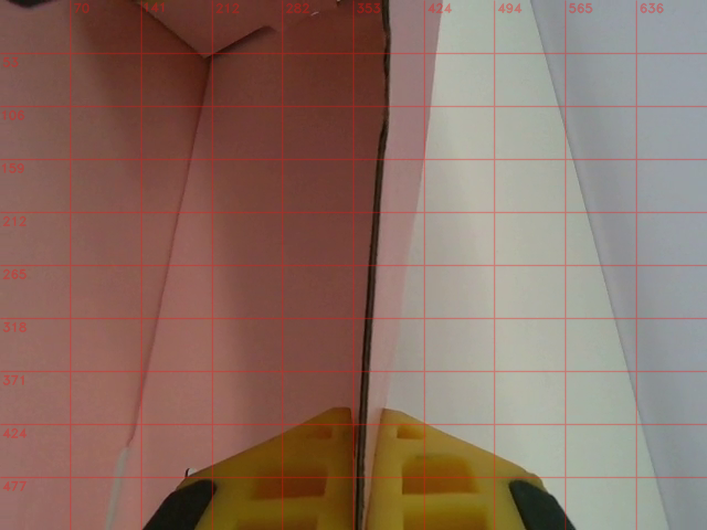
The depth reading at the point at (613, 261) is 18.0 inches.
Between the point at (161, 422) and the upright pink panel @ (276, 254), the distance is 3.1 inches.
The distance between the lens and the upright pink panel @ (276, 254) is 6.1 inches.
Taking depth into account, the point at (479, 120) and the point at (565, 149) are 5.4 inches apart.
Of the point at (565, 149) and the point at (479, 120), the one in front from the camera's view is the point at (479, 120).
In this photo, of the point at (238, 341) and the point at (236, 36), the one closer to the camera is the point at (238, 341).
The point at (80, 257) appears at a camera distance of 6.1 inches.
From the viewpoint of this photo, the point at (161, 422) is 6.4 inches away.
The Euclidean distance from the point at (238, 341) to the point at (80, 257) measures 2.5 inches.
